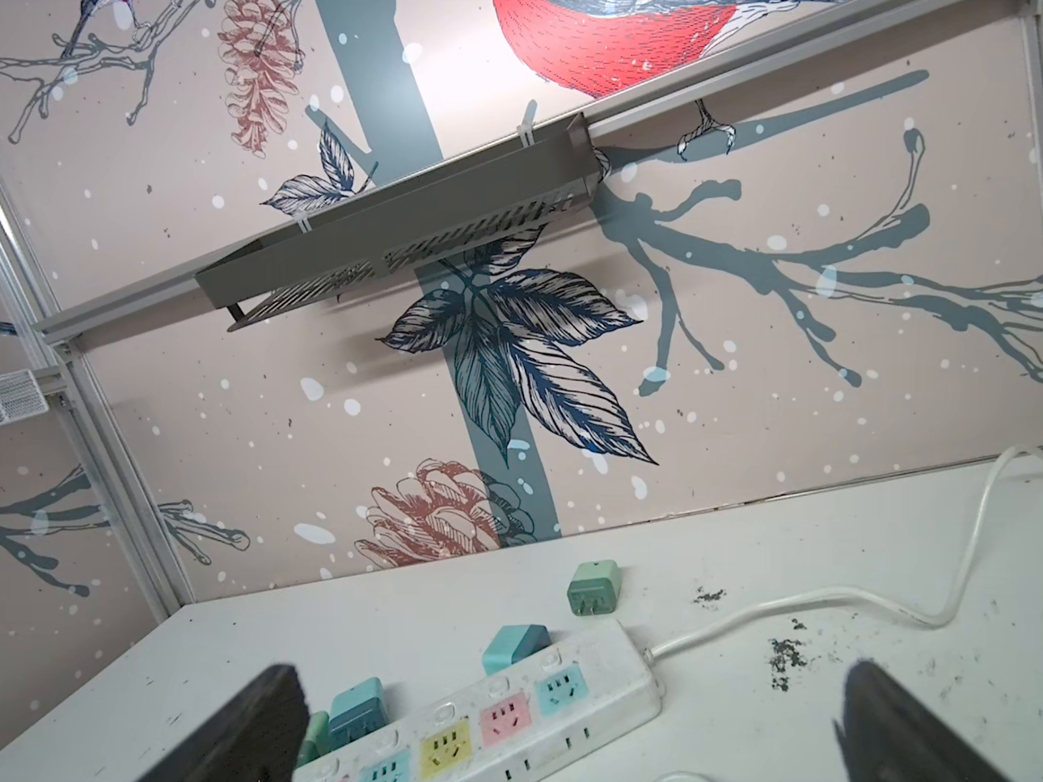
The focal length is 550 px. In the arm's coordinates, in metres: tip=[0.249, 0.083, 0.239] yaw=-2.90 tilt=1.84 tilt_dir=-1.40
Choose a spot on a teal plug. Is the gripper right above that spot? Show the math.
Teal plug: pixel (518, 640)
Where the gripper would land: below the image
Gap right in the image: about -0.100 m
Gap up in the image: about 0.326 m
Image right, in the arm's axes = (cos(yaw), sin(yaw)) = (cos(-2.90), sin(-2.90)) = (-0.971, -0.239)
Image up, in the arm's axes = (-sin(yaw), cos(yaw)) = (0.239, -0.971)
Move = gap right * image right + gap up * image up = -0.100 * (-0.971, -0.239) + 0.326 * (0.239, -0.971) = (0.175, -0.293) m
Target = tip + move = (0.249, 0.083) + (0.175, -0.293) = (0.424, -0.210) m
Distance to move = sqrt(0.175^2 + (-0.293)^2) = 0.341 m
Lined up (within 0.02 m)? 0.341 >= 0.02, so no
